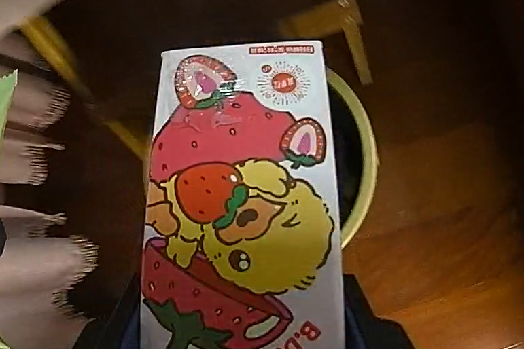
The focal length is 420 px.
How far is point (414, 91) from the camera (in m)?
0.564
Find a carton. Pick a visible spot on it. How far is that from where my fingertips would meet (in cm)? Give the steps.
Where the fingertips would meet: at (256, 287), depth ~ 12.9 cm
Carton: at (240, 233), depth ~ 10.4 cm
Forward = object depth - fingertip depth = 10.4 - 12.9 = -2.5 cm
Right of the fingertips ~ -0.4 cm
Down from the fingertips ~ -2.1 cm
Total distance = sqrt(forward**2 + right**2 + down**2) = sqrt((-2.5)**2 + (-0.4)**2 + (-2.1)**2) = 3.3 cm
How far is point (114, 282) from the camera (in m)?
0.685
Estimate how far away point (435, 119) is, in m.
0.553
